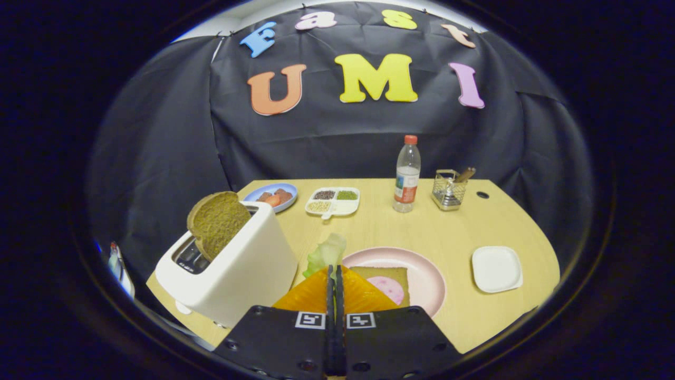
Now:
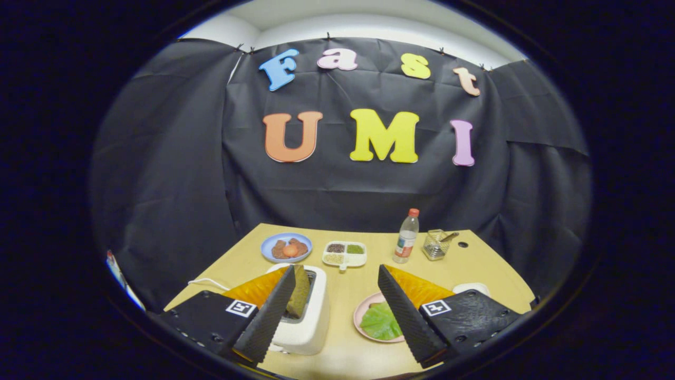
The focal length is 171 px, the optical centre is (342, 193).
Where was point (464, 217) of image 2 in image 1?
[481, 165]
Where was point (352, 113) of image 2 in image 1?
[336, 59]
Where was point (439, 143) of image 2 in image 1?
[440, 83]
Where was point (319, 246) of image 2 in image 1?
[306, 194]
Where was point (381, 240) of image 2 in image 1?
[381, 185]
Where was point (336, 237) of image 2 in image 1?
[327, 184]
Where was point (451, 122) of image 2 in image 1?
[450, 64]
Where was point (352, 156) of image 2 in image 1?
[342, 98]
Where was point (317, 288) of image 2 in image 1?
[247, 223]
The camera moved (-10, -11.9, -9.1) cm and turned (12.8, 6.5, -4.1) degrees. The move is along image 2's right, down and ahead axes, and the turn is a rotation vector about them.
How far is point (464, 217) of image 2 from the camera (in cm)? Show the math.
In image 1: (481, 165)
Lens distortion: too large to triangulate
Depth: about 89.2 cm
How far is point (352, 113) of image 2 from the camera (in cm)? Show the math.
In image 1: (336, 59)
Lens distortion: too large to triangulate
Depth: about 77.9 cm
